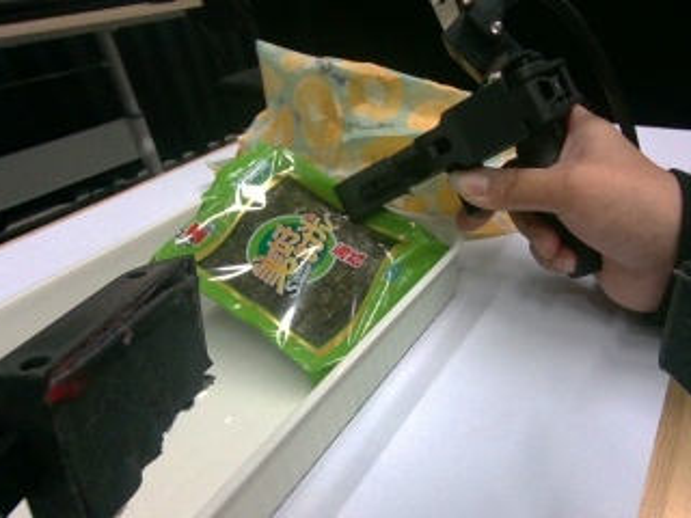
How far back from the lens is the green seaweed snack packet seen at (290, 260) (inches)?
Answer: Approx. 10.5 inches.
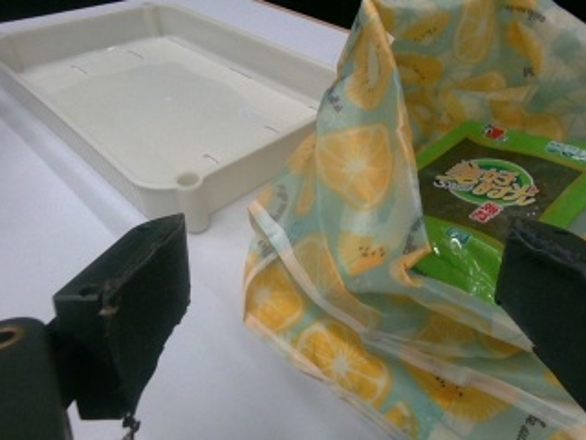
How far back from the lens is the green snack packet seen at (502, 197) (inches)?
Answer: Approx. 9.3 inches.
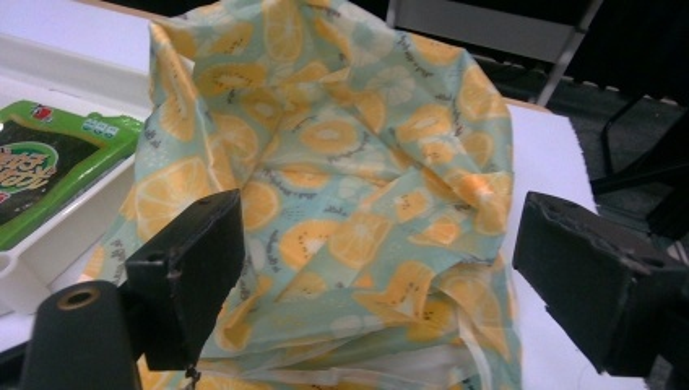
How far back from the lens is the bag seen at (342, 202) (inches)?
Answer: Approx. 10.2 inches.
